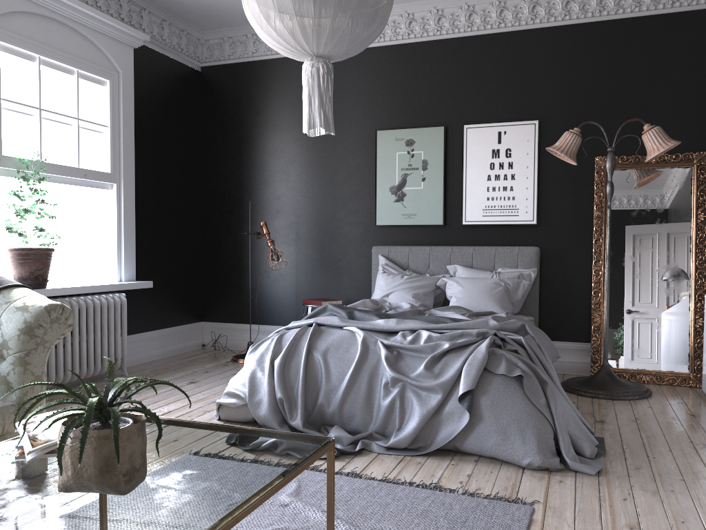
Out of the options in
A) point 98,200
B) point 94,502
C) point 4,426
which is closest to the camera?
point 94,502

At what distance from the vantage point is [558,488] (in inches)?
127

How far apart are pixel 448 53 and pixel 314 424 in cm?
438

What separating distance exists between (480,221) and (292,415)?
132 inches

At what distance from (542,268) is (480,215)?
0.84 m

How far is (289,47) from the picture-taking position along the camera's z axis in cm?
309

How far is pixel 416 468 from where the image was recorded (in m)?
3.53

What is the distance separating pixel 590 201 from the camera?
6.13 meters

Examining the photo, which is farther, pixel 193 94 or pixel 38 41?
pixel 193 94

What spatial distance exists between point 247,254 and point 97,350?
2380 millimetres

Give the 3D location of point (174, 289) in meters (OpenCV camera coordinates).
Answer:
(-2.12, 0.14, 7.23)

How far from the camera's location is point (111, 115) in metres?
6.06

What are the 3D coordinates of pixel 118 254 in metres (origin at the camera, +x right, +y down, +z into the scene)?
(-2.37, -0.23, 6.20)

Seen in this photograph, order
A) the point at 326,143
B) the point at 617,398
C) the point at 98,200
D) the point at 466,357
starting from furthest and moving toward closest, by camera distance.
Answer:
the point at 326,143 → the point at 98,200 → the point at 617,398 → the point at 466,357

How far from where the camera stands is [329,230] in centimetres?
712

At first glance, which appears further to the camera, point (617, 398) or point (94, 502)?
point (617, 398)

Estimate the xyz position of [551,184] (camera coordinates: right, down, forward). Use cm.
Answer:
(203, -95, 625)

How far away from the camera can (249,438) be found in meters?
2.23

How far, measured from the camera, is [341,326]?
178 inches

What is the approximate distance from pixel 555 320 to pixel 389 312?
2.06m

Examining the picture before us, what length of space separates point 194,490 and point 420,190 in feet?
17.4

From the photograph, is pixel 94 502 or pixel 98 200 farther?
pixel 98 200

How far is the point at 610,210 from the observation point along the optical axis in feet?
17.9
